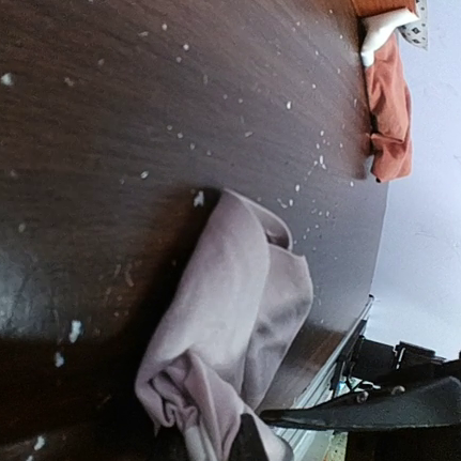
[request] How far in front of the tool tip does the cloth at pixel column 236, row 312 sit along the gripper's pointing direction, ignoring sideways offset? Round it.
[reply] That'd be 2 centimetres.
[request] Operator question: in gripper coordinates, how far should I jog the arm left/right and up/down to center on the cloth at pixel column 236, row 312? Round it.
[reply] Move 1 centimetre right and 3 centimetres up.
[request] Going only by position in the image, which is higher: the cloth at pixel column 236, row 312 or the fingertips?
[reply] In the image, the cloth at pixel column 236, row 312 appears higher than the fingertips.
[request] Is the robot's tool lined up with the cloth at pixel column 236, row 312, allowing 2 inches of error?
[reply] yes
